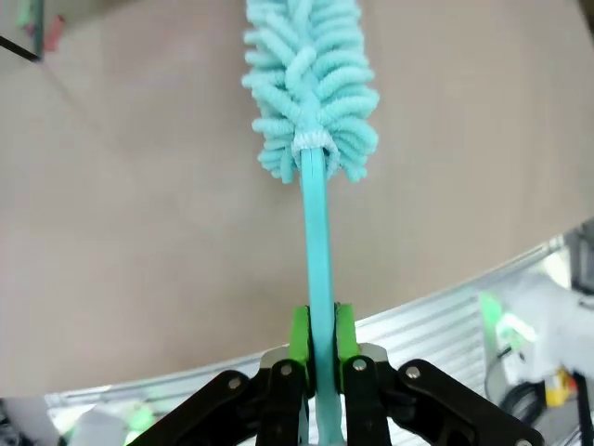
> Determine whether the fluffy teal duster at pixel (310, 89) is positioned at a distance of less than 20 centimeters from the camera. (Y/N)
Y
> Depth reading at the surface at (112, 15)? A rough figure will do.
28 centimeters
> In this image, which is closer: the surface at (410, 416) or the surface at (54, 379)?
the surface at (410, 416)
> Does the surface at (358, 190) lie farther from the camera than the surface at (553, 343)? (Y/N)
N
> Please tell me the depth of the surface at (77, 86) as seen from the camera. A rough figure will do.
29 centimeters
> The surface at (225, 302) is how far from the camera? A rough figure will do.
33 centimeters
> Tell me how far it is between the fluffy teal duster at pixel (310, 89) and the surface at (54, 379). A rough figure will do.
45 centimeters
